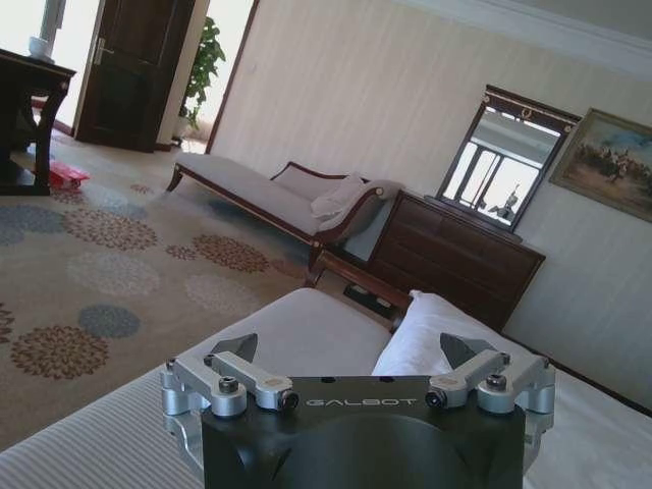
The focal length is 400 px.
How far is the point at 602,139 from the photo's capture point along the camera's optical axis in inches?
117.57

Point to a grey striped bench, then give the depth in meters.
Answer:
(296, 336), 1.337 meters

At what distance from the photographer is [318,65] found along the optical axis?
12.158 ft

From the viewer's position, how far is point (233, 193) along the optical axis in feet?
10.999

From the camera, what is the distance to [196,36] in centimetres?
446.9

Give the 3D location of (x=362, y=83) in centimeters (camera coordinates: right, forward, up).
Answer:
(31.1, 358.6, 149.6)

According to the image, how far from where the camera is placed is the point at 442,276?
3.092m

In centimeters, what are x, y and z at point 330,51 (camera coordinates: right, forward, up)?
(2.9, 364.9, 181.4)

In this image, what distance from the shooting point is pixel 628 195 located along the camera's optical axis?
297.7 centimetres

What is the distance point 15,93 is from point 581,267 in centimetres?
408.7

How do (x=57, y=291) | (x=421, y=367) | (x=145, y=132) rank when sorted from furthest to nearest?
(x=145, y=132)
(x=57, y=291)
(x=421, y=367)

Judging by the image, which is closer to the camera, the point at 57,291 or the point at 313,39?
the point at 57,291

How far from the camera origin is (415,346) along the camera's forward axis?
123.8 centimetres

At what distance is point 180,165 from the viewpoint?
3466mm

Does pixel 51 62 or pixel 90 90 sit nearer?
pixel 51 62

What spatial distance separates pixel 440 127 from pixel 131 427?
10.679 feet

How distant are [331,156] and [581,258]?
226.9 centimetres

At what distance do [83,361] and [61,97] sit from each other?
5.644 feet
